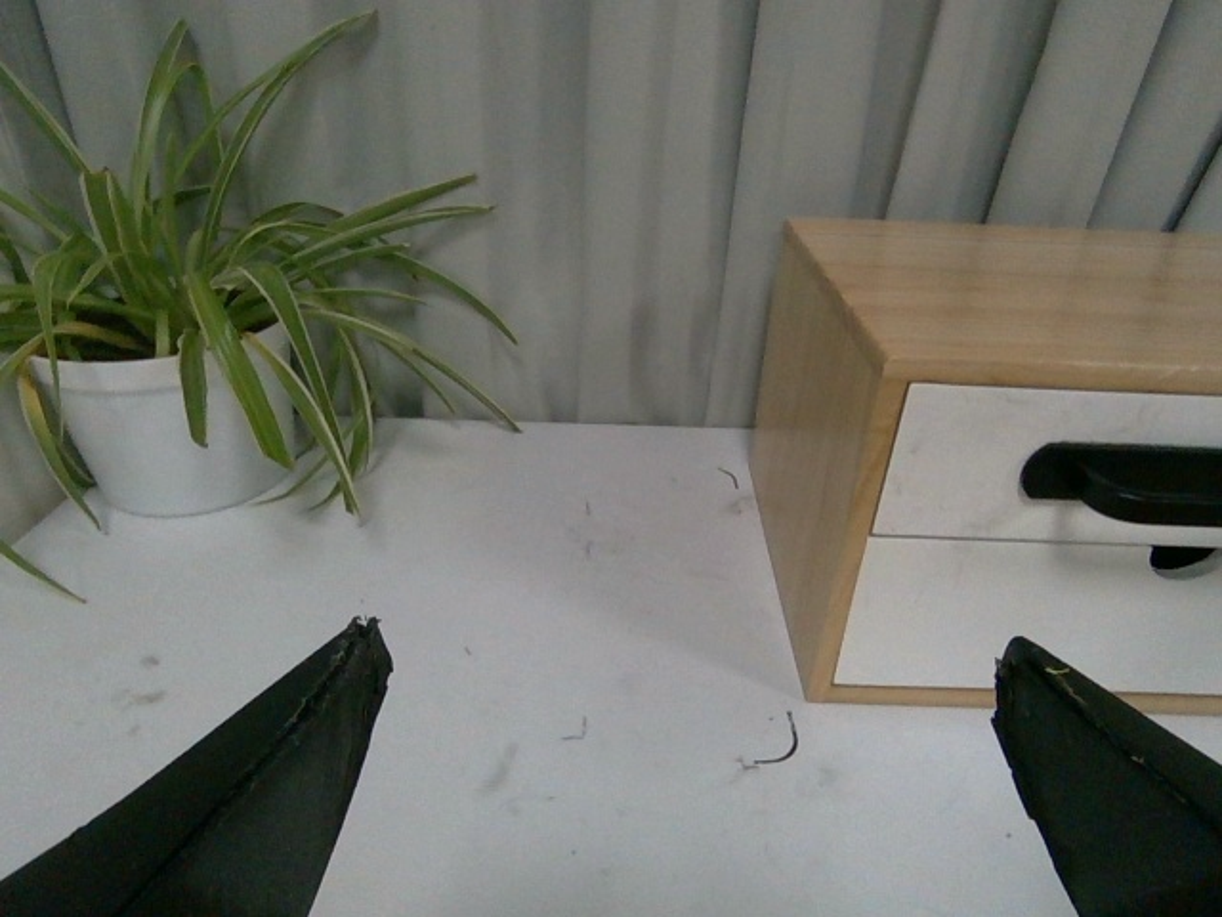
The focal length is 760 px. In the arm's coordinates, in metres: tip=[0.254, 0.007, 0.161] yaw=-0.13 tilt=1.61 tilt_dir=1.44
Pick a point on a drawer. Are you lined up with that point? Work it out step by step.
Drawer: at (955, 459)
Spot straight below the gripper: below the picture
Error right in the picture: about 0.150 m
Error up in the picture: about 0.226 m
Picture right, in the arm's axes = (cos(yaw), sin(yaw)) = (cos(-0.13), sin(-0.13)) = (0.992, -0.130)
Picture up, in the arm's axes = (-sin(yaw), cos(yaw)) = (0.130, 0.992)
Move = error right * picture right + error up * picture up = 0.150 * (0.992, -0.130) + 0.226 * (0.130, 0.992) = (0.178, 0.205) m
Target = tip + move = (0.254, 0.007) + (0.178, 0.205) = (0.432, 0.212) m
Length of the move = sqrt(0.178^2 + 0.205^2) = 0.271 m
Lined up (within 0.02 m)? 0.271 >= 0.02, so no
